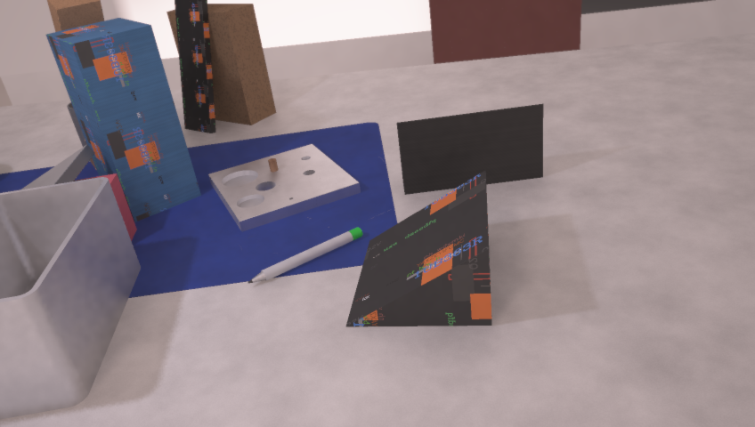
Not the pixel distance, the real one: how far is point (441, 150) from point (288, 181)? Around 187 mm
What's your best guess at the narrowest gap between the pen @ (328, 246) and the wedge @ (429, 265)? Around 10 mm
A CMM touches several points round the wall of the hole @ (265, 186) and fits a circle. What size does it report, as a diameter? Around 24 mm
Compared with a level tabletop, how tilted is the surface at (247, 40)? Around 90°
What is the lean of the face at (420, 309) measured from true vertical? Around 0°
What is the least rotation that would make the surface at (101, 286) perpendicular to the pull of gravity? Around 90°
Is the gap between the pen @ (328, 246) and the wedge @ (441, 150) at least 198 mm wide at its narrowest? Nope
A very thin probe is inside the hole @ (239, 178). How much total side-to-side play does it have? Around 45 mm
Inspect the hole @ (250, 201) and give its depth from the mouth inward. Around 5 mm
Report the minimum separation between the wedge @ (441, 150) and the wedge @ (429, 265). Around 96 mm
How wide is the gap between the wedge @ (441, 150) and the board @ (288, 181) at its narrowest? Around 49 mm
